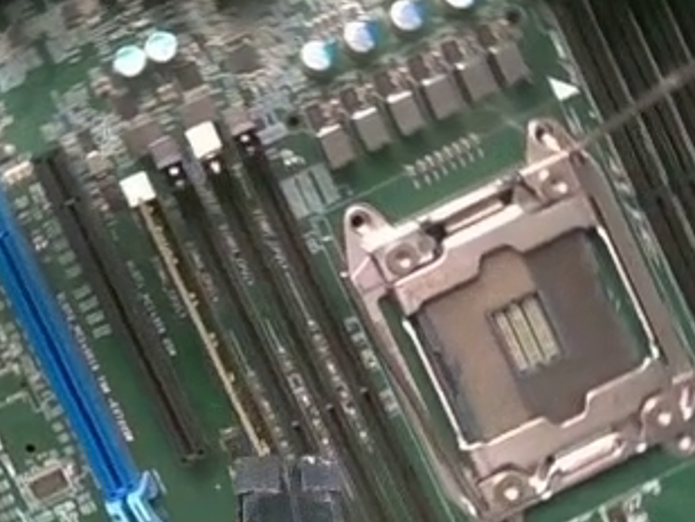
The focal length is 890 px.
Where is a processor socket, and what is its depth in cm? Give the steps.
Pixel: (525, 325)
Endpoints: (461, 195), (590, 475)
Apparent size = sqrt((590 - 461)^2 + (475 - 195)^2) = 308 px
Physical size: about 8.5 cm
Depth = focal length * physical size / apparent size = 890 * 8.5 / 308 = 24.6 cm
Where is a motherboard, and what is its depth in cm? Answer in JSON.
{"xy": [255, 190], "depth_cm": 23.8}
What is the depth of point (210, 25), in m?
0.240
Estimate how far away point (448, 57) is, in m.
0.240
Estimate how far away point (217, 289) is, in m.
0.239
